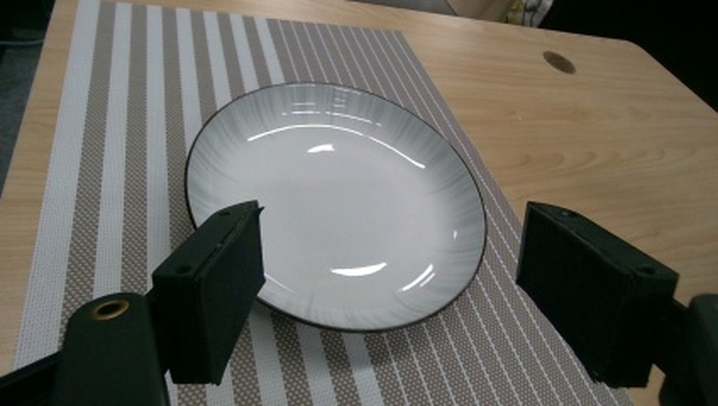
[INFO] true distance point (590, 195) to point (298, 173): 26.4 cm
[INFO] true distance point (615, 146) to point (596, 120): 4.0 cm
[INFO] true distance point (497, 369) to point (612, 92): 44.2 cm
[INFO] viewer distance to point (615, 146): 39.7 cm
[INFO] point (596, 120) camera distance: 41.9 cm
